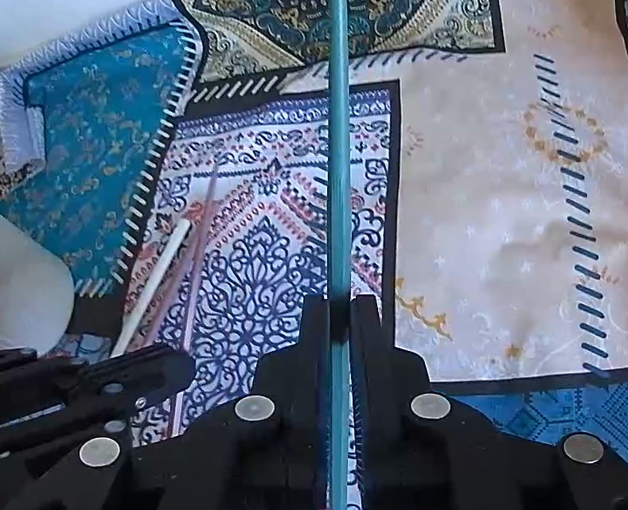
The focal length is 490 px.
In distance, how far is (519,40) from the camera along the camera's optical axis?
29.4 cm

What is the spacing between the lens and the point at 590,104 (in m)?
0.258

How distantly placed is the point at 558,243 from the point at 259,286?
16.5cm

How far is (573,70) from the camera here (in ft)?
0.888

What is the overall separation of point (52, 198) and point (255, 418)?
0.371 metres

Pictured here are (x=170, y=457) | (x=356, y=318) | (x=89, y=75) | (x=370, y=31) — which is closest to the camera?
(x=170, y=457)

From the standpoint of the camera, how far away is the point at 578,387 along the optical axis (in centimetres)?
20.3

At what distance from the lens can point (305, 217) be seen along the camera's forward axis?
11.33 inches

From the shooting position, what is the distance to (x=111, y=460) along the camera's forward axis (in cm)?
6.8

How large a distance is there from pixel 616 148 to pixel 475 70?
10.5 cm

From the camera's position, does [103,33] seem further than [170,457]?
Yes

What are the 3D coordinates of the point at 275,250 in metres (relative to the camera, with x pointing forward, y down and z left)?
(0.285, -0.003, 0.022)

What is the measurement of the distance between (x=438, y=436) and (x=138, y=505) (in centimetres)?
4.9

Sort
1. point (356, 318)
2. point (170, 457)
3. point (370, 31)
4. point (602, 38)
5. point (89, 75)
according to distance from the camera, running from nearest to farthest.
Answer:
point (170, 457), point (356, 318), point (602, 38), point (370, 31), point (89, 75)

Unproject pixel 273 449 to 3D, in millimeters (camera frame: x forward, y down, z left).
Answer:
(77, 32, 7)

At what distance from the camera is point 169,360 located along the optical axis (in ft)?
0.684

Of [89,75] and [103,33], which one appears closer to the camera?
[103,33]

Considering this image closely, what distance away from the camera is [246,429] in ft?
0.252

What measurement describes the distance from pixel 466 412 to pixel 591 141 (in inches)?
9.02

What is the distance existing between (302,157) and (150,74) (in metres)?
0.196

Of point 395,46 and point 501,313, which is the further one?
point 395,46

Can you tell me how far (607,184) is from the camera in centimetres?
23.1

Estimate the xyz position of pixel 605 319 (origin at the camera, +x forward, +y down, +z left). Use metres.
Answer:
(0.210, 0.036, -0.142)
